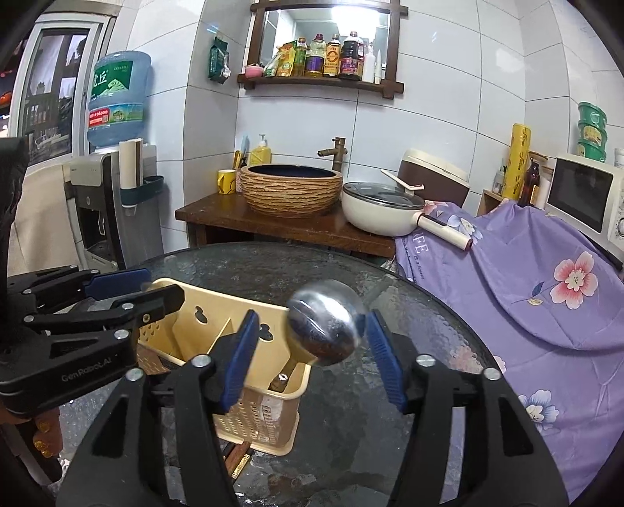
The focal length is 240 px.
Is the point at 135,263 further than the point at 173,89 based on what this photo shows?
Yes

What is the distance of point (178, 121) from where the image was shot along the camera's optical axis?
711 millimetres

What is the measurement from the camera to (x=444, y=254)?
62.6 cm

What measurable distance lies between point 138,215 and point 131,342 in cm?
95.3

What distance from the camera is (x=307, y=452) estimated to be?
7.31 inches

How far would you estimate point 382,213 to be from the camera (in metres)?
0.669

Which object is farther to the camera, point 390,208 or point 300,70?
point 300,70

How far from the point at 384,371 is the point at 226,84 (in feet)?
3.991

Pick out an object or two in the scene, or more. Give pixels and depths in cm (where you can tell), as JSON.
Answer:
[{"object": "water dispenser", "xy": [113, 210]}, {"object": "beige plastic utensil caddy", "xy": [269, 413], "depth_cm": 12.3}, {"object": "steel ladle", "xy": [325, 321], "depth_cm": 11.1}]

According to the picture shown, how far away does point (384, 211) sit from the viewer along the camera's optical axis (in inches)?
26.14

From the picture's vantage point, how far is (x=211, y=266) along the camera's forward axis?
0.494 metres

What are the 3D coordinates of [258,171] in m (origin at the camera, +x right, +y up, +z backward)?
(-0.218, 0.331, -0.938)

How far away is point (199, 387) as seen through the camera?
0.061 metres

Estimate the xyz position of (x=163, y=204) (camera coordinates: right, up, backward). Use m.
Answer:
(-0.633, 0.203, -0.876)

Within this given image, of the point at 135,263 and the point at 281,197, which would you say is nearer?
the point at 281,197

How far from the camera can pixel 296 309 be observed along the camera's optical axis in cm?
11.7

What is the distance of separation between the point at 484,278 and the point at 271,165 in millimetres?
905

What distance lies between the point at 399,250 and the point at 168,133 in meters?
0.953
